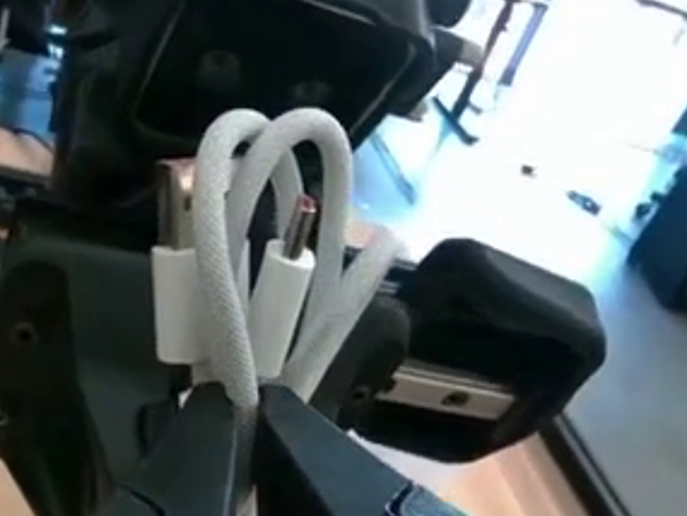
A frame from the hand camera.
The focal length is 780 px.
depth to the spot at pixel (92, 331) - 12.7 cm
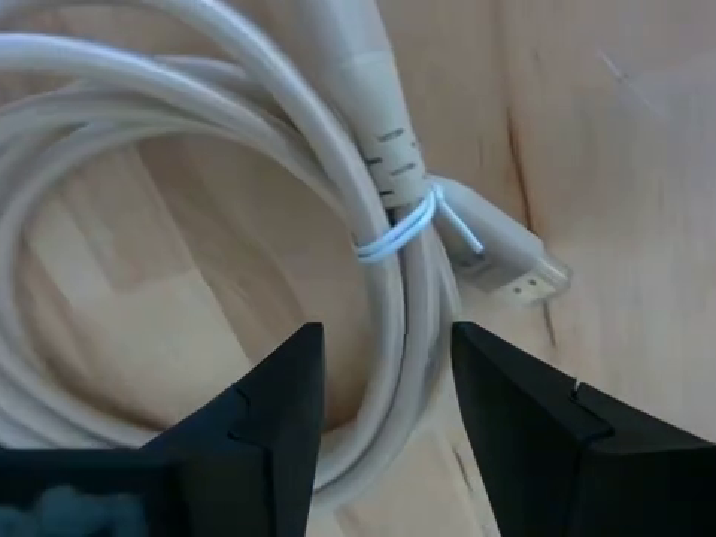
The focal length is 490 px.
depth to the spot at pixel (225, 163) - 11.9 cm
